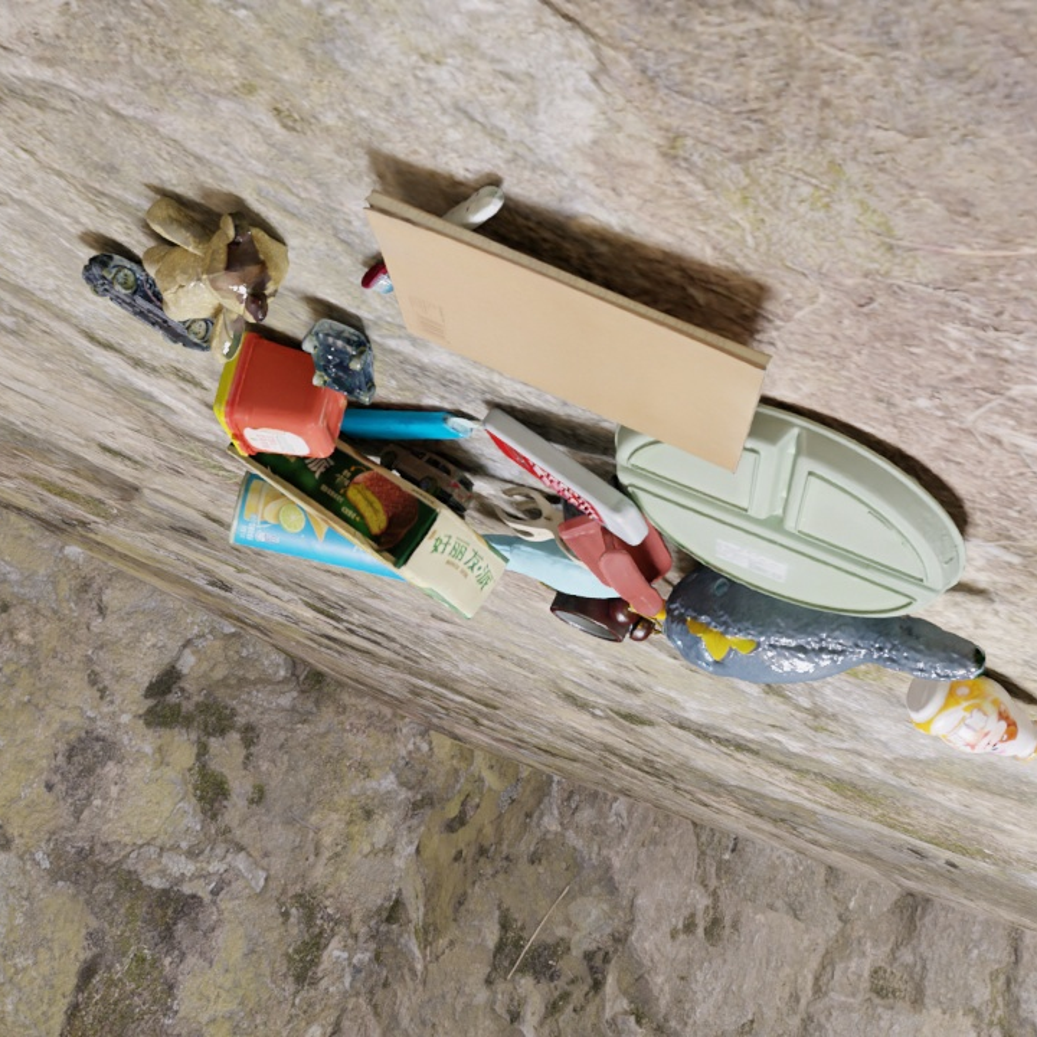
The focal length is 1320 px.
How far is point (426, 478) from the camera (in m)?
1.07
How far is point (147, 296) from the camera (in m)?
0.93
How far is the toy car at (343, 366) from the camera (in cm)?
89.5
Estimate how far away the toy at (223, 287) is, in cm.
82.3
